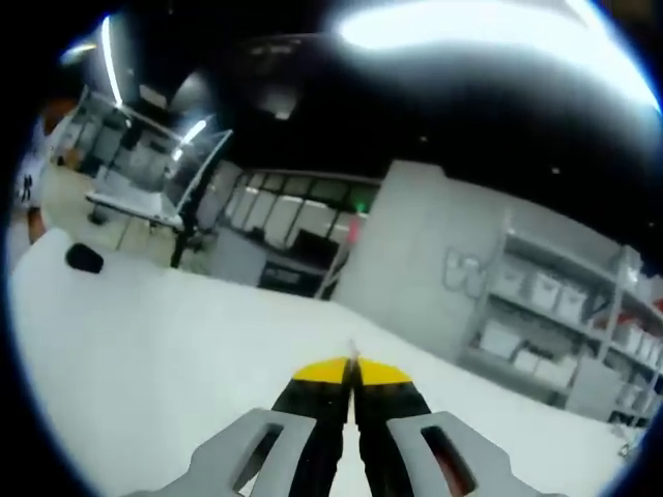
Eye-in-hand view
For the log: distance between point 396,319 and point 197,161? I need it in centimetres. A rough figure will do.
290cm
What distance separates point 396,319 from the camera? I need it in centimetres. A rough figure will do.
288cm
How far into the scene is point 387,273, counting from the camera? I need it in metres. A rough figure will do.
3.10m
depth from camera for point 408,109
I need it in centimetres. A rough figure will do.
230cm
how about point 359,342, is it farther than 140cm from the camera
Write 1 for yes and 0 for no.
0
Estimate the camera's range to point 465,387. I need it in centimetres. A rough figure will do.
52cm
